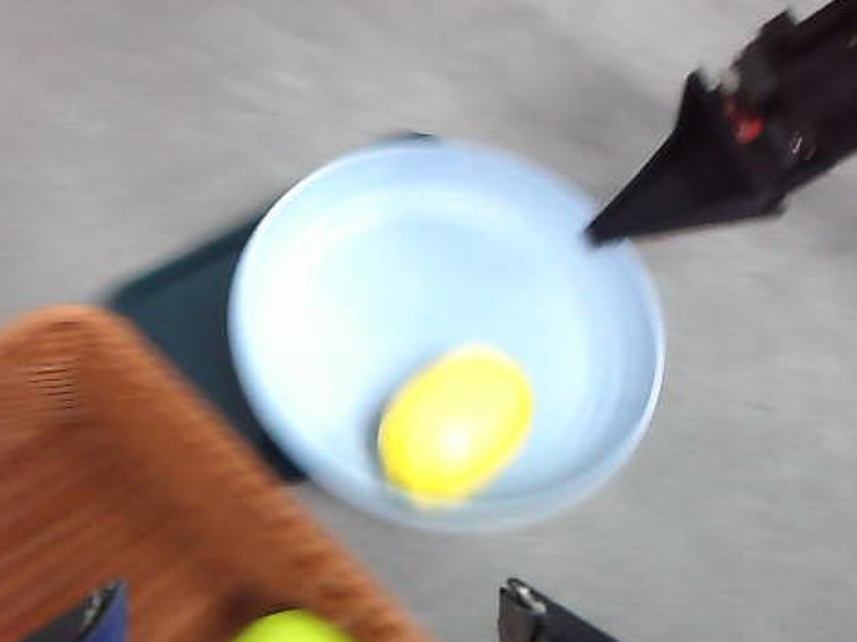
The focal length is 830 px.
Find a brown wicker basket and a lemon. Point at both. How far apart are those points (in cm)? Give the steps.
Brown wicker basket: at (50, 466), depth ≈ 44.4 cm
Lemon: at (455, 425), depth ≈ 40.6 cm
Offset in the image plane ≈ 21.0 cm
Depth offset = 44.4 − 40.6 = 3.8 cm
Distance = √(offset in the image plane² + depth offset²) = √(21.0² + 3.8²) = 21.3 cm
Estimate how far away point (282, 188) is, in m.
0.556
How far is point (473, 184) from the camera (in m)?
0.491
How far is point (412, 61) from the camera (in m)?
0.624
